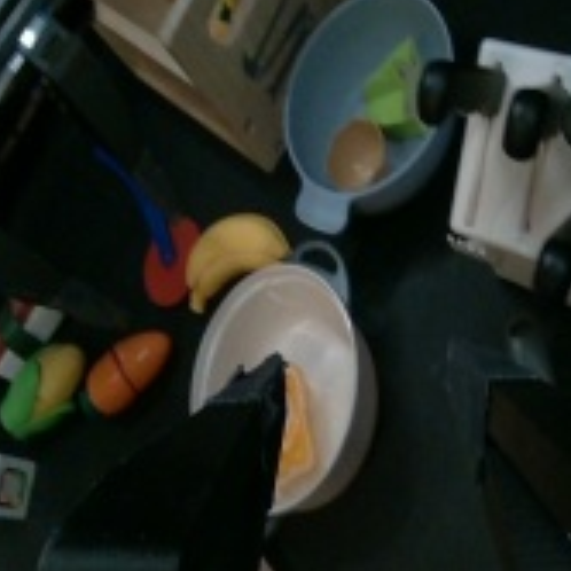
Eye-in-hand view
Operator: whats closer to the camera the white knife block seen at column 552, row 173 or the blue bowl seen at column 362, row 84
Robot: Looks like the white knife block.
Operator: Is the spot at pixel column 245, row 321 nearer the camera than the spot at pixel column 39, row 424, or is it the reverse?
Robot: It's the spot at pixel column 245, row 321.
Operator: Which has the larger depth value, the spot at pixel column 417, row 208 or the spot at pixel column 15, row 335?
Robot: The spot at pixel column 15, row 335 is deeper.
